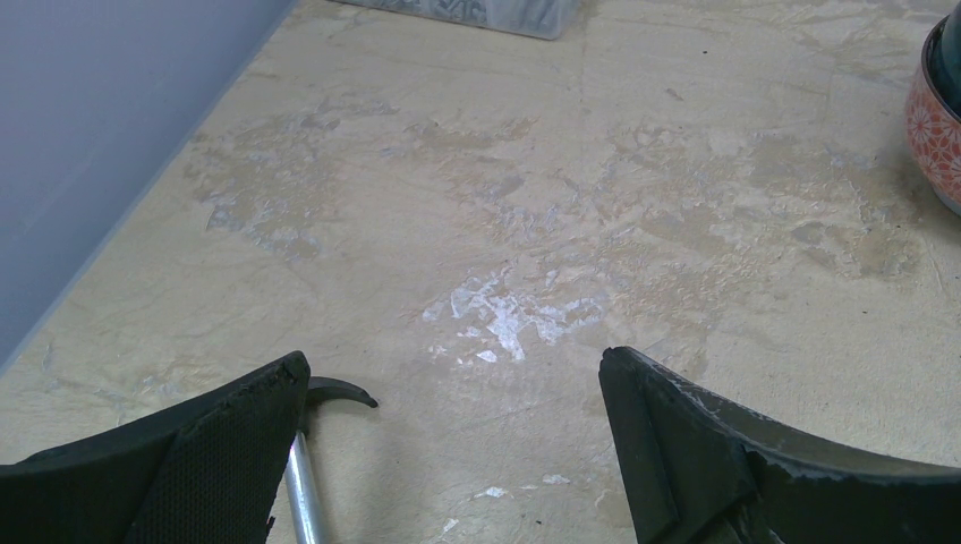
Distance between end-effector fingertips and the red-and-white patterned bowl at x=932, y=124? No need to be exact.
20 cm

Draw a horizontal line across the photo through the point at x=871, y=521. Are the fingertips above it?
yes

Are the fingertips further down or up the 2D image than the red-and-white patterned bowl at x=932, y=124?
down

